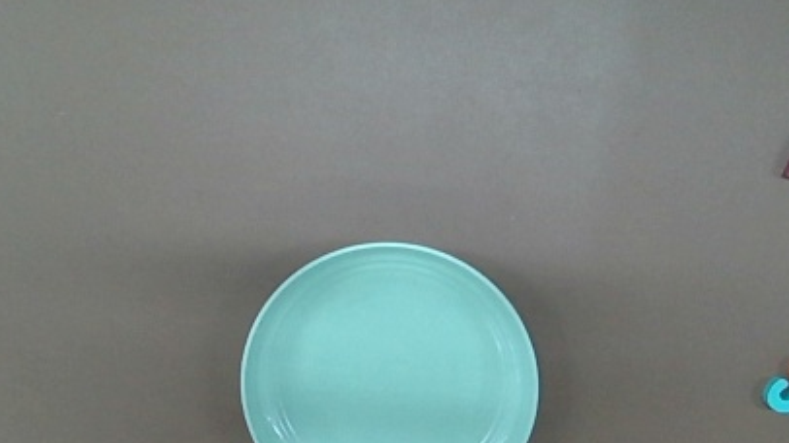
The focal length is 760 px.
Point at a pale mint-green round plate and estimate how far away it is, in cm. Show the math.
Location: (391, 385)
Edges: (241, 385), (537, 385)
Size in pixels = 537 − 241 = 296 px
Actual size ≈ 19.7 cm
Depth = focal length × actual size ÷ size in pixels = 760 × 19.7 ÷ 296 = 50.6 cm
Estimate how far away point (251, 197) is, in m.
0.500
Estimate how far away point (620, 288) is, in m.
0.503
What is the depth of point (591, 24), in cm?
46.6
